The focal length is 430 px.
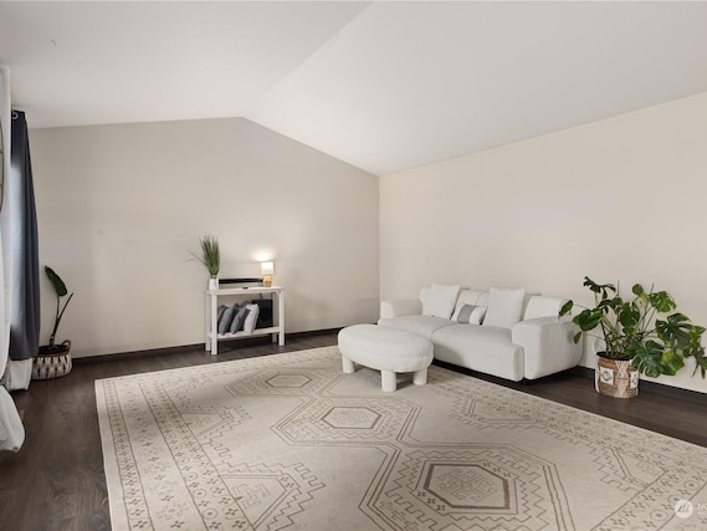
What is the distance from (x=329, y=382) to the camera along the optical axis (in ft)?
13.0

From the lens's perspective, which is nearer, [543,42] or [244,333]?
[543,42]

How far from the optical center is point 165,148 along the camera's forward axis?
5313 millimetres

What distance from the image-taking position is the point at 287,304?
6.23 meters

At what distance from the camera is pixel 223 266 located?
224 inches

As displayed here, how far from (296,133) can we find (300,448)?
14.6ft

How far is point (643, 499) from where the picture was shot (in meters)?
2.02

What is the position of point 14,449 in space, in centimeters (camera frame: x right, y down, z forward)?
(-196, 107, 259)

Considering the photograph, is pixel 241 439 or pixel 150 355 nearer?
pixel 241 439

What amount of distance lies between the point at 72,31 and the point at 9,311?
68.6 inches

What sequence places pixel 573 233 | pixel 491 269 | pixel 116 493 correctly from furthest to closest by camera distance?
1. pixel 491 269
2. pixel 573 233
3. pixel 116 493

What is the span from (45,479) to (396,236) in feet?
17.1

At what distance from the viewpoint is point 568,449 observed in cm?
254

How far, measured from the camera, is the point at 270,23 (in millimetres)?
3151

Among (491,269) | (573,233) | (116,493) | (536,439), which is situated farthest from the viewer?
(491,269)

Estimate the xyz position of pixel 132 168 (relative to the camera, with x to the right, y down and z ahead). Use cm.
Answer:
(-257, -113, 514)

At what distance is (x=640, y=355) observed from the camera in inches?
129

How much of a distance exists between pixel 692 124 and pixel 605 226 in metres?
1.04

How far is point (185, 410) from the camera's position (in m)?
3.33

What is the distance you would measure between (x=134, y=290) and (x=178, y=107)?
2.14 meters

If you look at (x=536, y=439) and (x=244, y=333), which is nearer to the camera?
(x=536, y=439)

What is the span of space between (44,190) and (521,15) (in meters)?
4.83

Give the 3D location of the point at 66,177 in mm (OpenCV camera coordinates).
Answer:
(-3079, -948, 4773)
